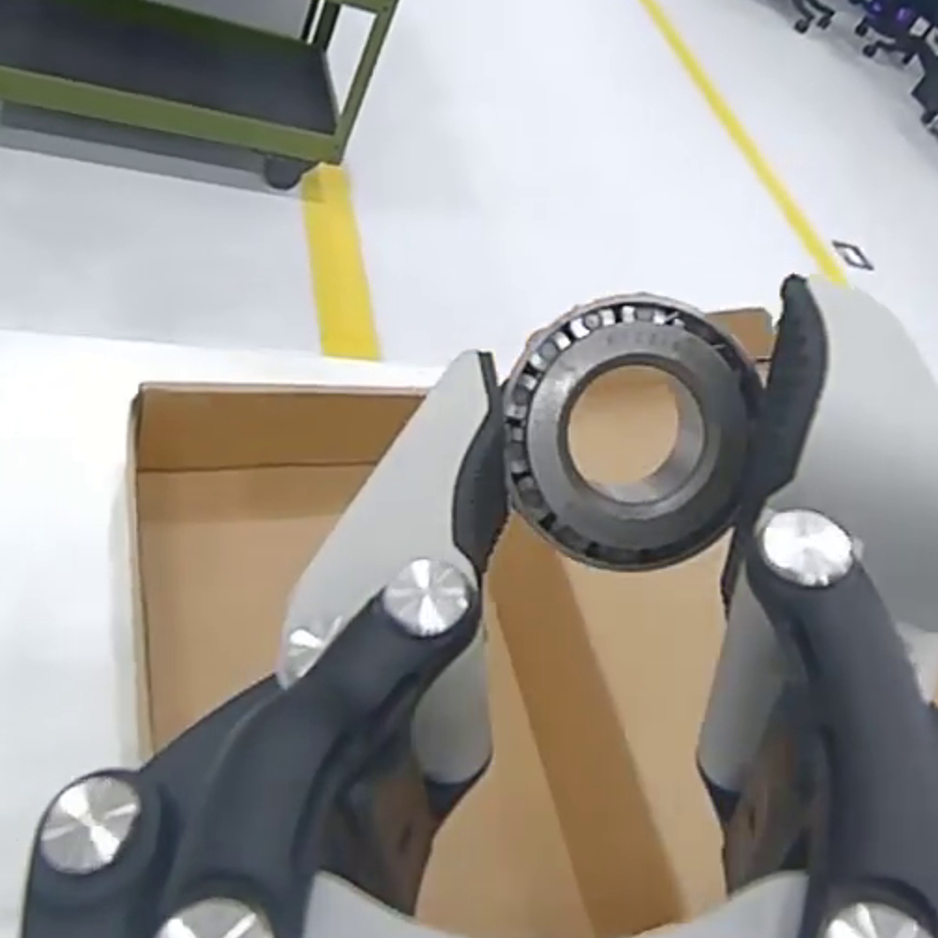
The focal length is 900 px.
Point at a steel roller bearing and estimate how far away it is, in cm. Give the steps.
Pixel: (661, 519)
Endpoints: (597, 566), (651, 299)
Apparent size = √((651 − 597)² + (566 − 299)²) = 272 px
Actual size ≈ 3.7 cm
Depth = focal length × actual size / apparent size = 900 × 3.7 / 272 = 12.2 cm
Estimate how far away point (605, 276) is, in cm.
182.3
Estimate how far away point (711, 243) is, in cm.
209.3
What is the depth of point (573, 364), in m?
0.12
